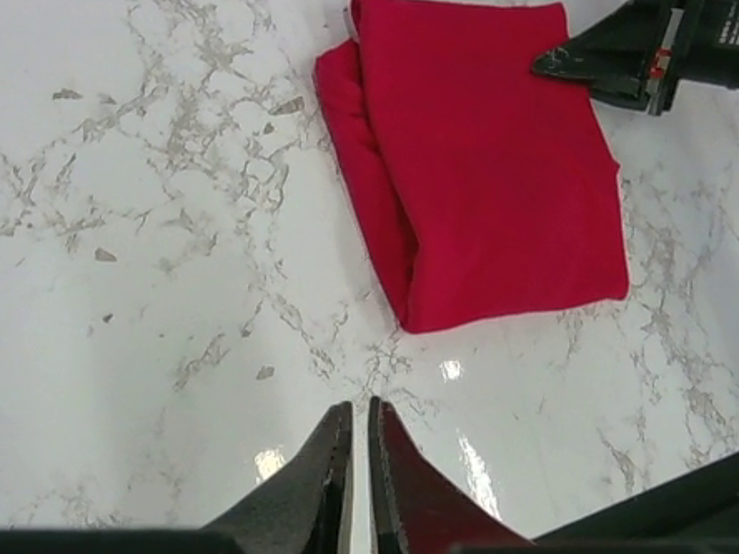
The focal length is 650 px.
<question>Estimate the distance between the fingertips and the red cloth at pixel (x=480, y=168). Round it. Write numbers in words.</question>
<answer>Thirty-two centimetres.</answer>
